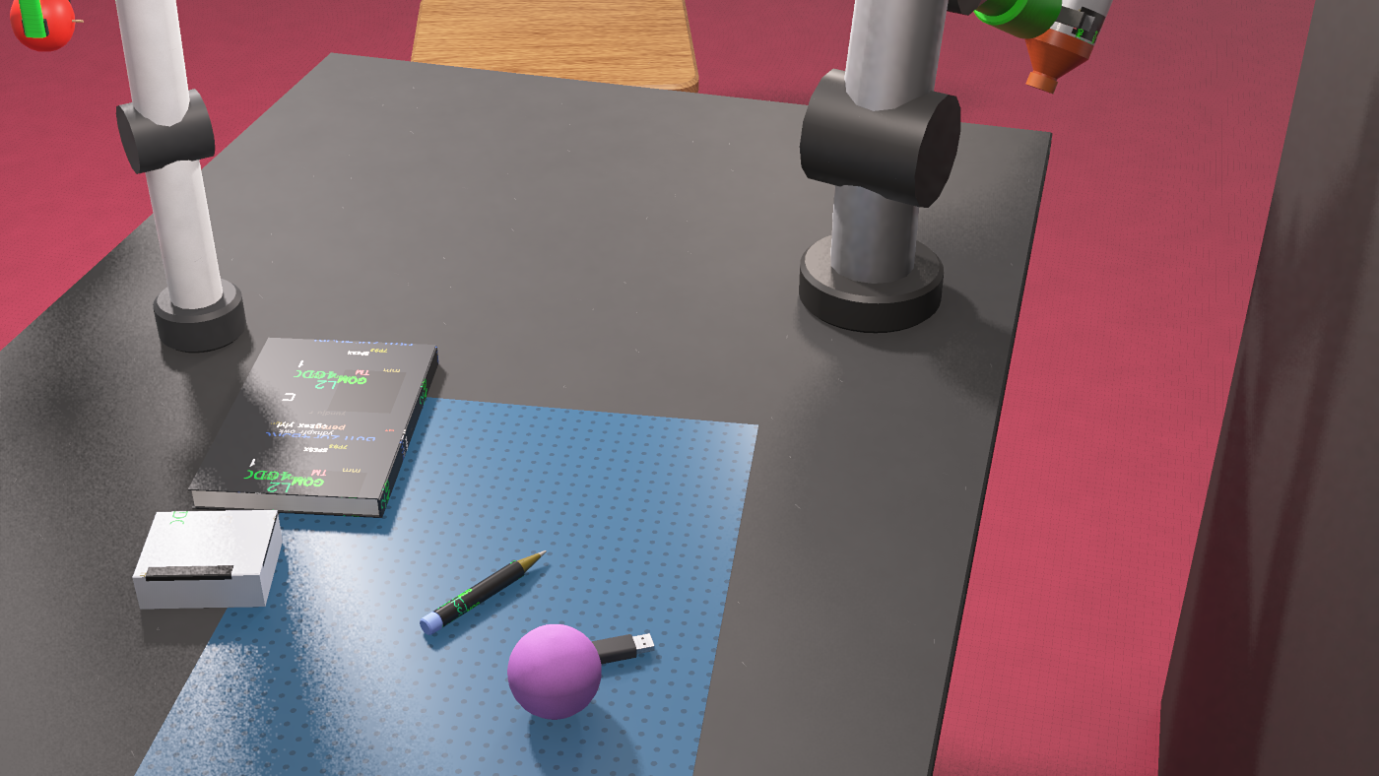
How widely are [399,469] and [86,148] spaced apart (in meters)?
2.42

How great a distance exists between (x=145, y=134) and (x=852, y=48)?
1.774 feet

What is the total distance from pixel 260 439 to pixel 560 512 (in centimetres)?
23.3

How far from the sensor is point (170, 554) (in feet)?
3.63

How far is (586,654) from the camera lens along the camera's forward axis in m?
1.00

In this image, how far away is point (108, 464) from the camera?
4.057 ft

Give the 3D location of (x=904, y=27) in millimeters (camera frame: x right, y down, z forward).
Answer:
(164, -274, 1279)

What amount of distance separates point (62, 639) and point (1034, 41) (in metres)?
1.10

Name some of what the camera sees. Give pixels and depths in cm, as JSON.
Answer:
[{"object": "marker", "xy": [477, 594], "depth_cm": 110.1}, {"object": "bottle", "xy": [1064, 45], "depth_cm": 168.2}]

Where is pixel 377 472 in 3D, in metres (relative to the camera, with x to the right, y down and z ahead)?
(-0.222, 0.060, 1.200)

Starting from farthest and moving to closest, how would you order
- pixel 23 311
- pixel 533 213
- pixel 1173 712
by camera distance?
pixel 23 311
pixel 1173 712
pixel 533 213

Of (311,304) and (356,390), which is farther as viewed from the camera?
(311,304)

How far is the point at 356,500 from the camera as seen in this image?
3.871 feet

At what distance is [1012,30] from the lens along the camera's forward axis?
1632 mm

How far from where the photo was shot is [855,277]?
1.39m

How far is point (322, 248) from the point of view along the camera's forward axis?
1504mm

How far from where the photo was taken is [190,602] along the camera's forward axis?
1102 millimetres

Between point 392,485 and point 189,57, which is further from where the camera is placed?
point 189,57
